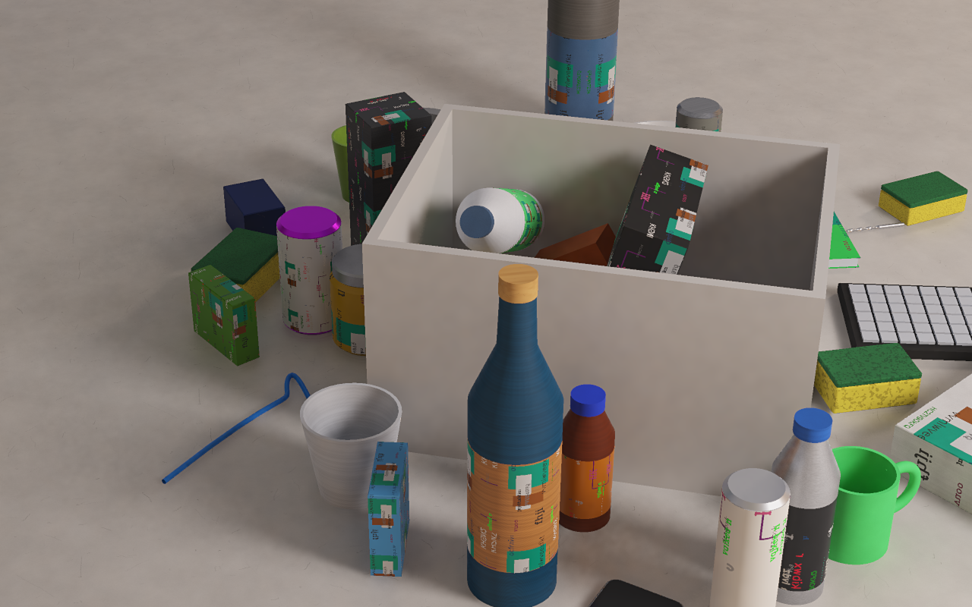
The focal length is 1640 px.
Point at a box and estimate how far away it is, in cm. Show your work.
Pixel: (660, 214)
Edges: (627, 204), (693, 226)
Span in pixels = sqrt((693 - 627)**2 + (226 - 204)**2) = 70 px
Physical span ~ 6.4 cm
Distance = focal length * physical span / span in pixels = 1640 * 6.4 / 70 = 149.9 cm
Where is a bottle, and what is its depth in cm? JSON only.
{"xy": [807, 506], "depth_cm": 131.3}
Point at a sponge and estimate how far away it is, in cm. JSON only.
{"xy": [923, 198], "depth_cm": 192.4}
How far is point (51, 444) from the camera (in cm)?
155.0
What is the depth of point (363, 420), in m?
1.502
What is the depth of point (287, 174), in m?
2.029
